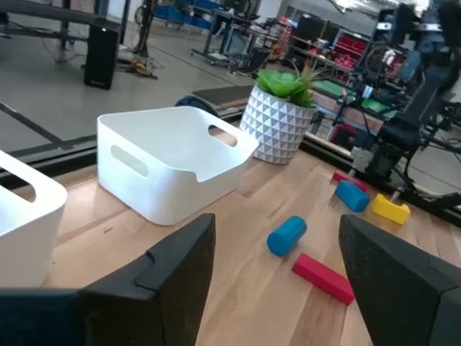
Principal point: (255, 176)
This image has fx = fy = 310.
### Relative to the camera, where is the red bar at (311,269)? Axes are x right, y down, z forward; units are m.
(0.066, 0.109, 0.361)

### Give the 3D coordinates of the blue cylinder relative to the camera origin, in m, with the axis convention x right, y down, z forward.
(0.035, 0.076, 0.376)

